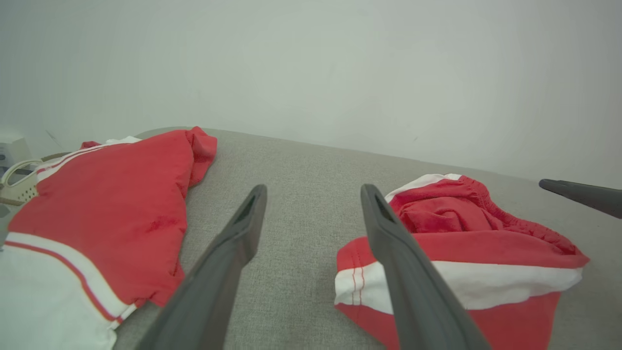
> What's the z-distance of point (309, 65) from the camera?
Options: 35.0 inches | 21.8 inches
21.8 inches
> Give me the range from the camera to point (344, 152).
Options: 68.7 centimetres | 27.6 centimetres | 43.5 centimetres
43.5 centimetres
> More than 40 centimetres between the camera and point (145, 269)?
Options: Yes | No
No
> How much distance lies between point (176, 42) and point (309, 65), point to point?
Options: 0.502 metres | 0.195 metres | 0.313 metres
0.313 metres
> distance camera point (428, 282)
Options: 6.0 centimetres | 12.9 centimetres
6.0 centimetres
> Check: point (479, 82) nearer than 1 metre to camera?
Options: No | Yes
Yes
